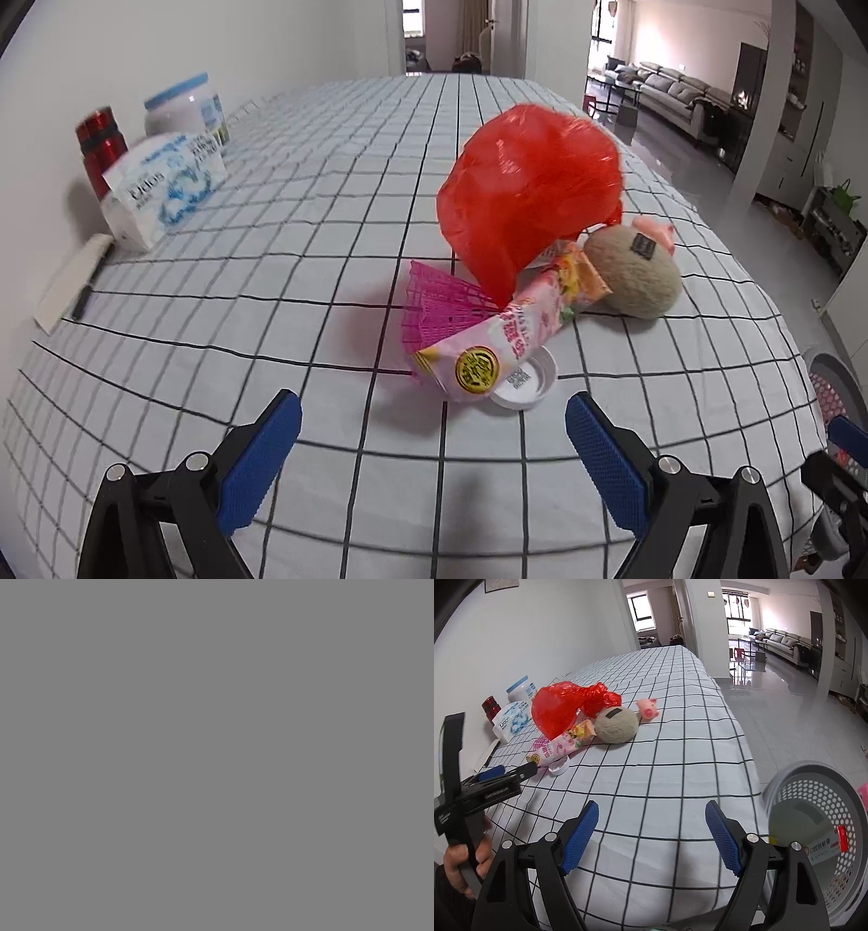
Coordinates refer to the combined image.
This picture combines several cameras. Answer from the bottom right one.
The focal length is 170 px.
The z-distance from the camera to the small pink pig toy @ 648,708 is 0.26 meters.
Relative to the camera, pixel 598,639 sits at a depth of 1.37 meters.
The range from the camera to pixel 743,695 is 1.70 meters.
